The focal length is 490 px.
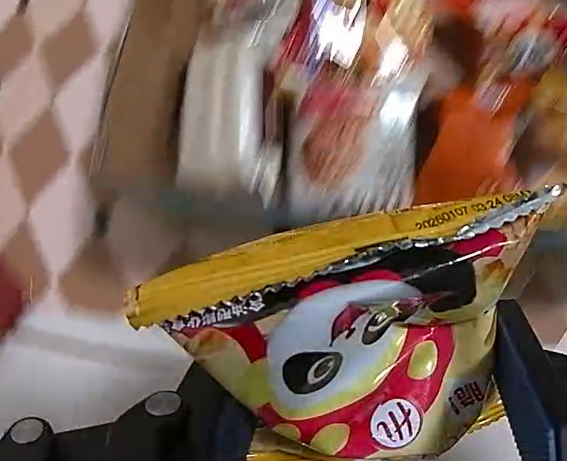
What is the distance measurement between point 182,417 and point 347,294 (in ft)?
0.13

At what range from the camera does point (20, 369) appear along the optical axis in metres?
0.28

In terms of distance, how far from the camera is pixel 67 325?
0.28m

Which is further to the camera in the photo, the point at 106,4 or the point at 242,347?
the point at 106,4

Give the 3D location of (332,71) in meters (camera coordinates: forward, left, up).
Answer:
(0.272, -0.027, 0.093)

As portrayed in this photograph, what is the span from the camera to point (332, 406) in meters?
0.09

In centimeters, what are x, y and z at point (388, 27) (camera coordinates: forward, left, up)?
(27.7, -6.2, 12.6)

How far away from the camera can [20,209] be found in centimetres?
29.6

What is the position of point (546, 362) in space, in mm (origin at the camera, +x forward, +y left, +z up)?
(85, -52, -28)

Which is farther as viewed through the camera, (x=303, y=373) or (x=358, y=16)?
(x=358, y=16)

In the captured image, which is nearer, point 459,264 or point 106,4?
point 459,264

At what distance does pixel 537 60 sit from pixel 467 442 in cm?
27.3

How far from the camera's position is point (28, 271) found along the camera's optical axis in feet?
0.95

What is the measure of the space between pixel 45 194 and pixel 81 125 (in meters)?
0.05

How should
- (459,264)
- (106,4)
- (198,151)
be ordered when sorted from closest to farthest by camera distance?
(459,264) < (198,151) < (106,4)

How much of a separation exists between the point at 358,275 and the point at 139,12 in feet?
0.65

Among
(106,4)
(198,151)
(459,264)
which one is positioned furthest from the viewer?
(106,4)

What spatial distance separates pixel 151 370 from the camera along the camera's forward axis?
0.926ft

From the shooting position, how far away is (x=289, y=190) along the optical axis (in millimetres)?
263

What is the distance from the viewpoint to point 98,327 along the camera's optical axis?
0.29 m

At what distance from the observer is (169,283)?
0.269ft

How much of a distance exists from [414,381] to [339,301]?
0.03 metres

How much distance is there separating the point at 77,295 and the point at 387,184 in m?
0.20
